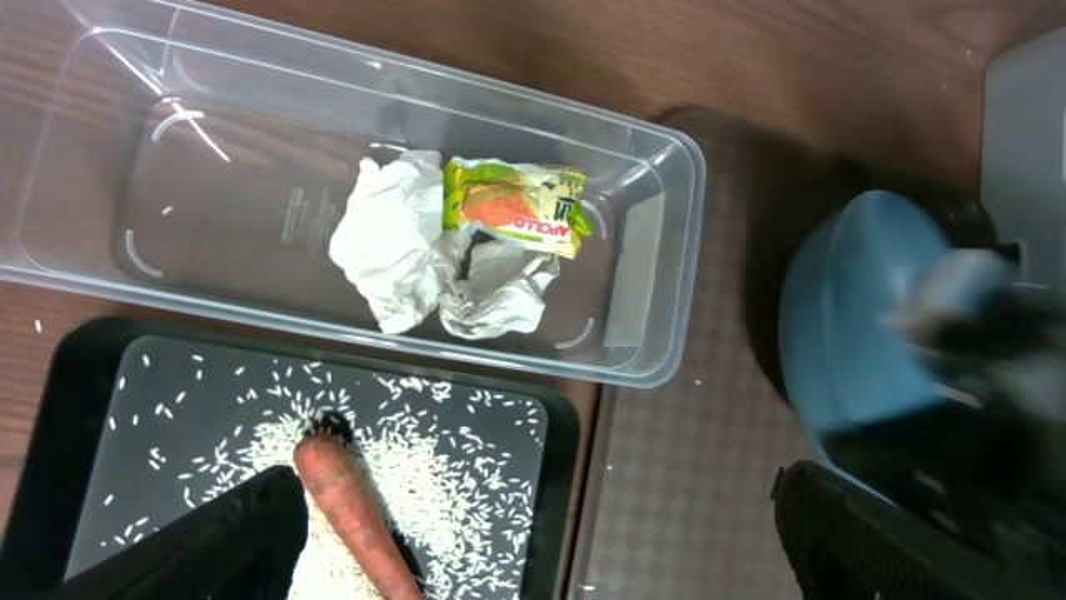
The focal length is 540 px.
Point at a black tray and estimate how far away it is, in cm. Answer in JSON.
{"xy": [72, 427], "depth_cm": 28.3}
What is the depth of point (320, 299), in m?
0.326
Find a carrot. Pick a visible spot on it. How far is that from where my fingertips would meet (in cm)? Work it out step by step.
Where the fingertips would meet: at (531, 492), depth ≈ 9.5 cm
Carrot: at (330, 477), depth ≈ 29.2 cm
Forward = object depth - fingertip depth = 29.2 - 9.5 = 19.7 cm
Right of the fingertips ≈ -11.1 cm
Down from the fingertips ≈ 6.2 cm
Total distance = √(forward² + right² + down²) = √(19.7² + (-11.1)² + 6.2²) = 23.4 cm
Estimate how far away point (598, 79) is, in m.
0.379
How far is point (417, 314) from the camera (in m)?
0.296
